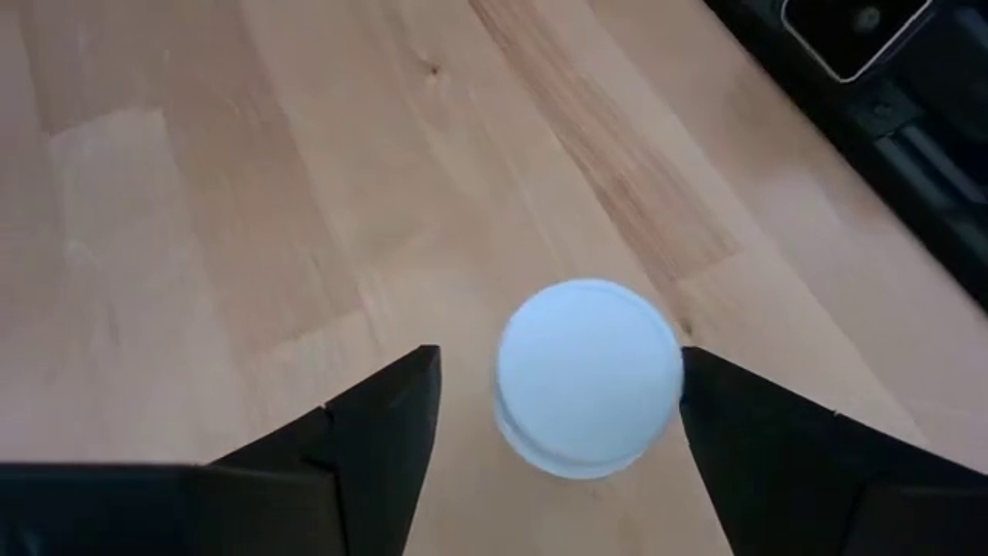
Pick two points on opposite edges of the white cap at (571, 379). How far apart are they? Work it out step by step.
Physical span: about 3.4 cm
Opposite edges: (497, 379), (681, 379)
Span in the image = 681 - 497 = 184 px
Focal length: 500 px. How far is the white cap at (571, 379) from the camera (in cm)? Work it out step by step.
Distance from the camera = focal length * physical span / span in the image = 500 * 3.4 / 184 = 9.2 cm
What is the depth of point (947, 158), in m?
0.18
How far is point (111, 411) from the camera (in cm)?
16.4
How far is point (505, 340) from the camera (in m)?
0.10
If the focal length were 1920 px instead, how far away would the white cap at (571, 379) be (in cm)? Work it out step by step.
Distance from the camera = focal length * physical span / span in the image = 1920 * 3.4 / 184 = 35.5 cm
